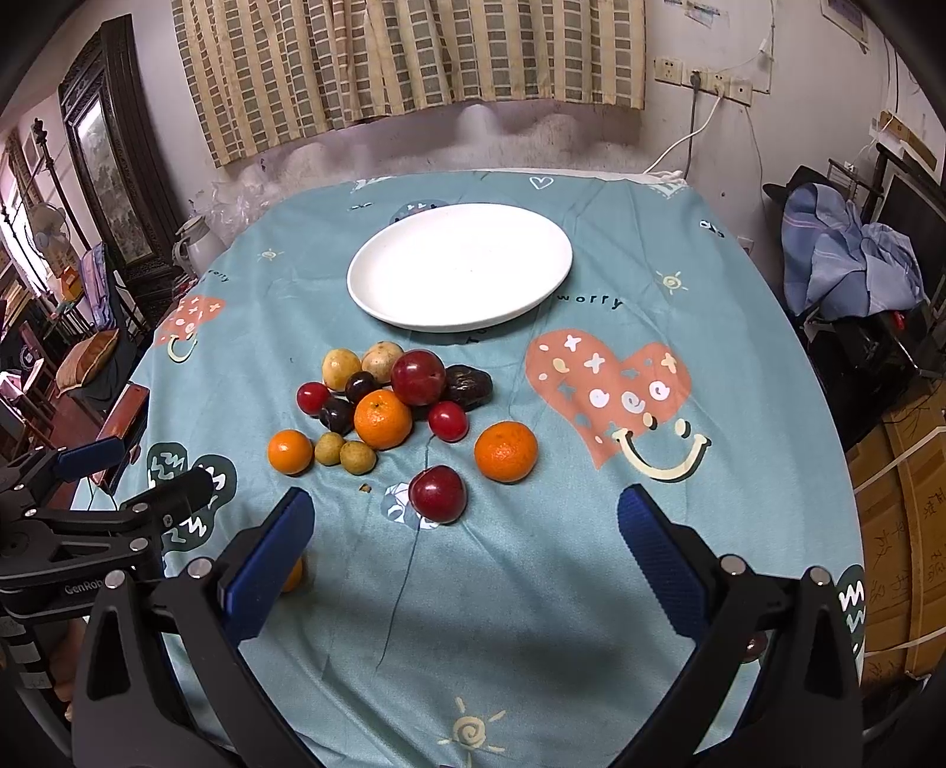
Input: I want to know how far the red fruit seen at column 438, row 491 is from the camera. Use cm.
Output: 22.8 centimetres
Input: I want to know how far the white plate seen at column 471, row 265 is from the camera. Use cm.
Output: 41.8 centimetres
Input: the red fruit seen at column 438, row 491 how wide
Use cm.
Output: 3.9 centimetres
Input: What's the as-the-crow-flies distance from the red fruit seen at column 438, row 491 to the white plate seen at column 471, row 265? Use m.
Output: 0.285 metres
